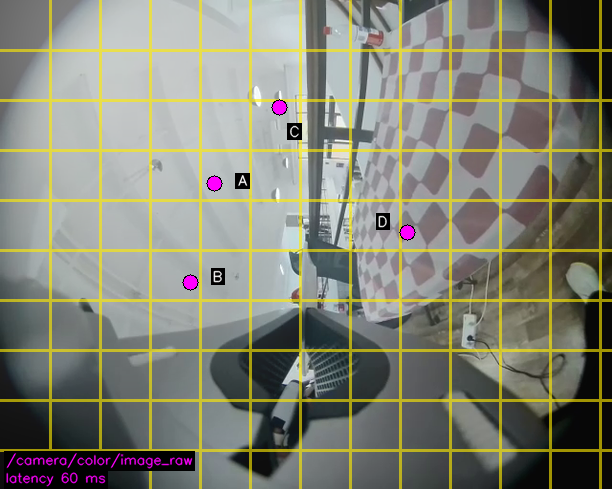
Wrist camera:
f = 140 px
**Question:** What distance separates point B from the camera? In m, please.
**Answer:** 2.71m

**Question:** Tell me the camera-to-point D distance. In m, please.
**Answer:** 0.38m

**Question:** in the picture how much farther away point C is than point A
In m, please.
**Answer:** 0.87m

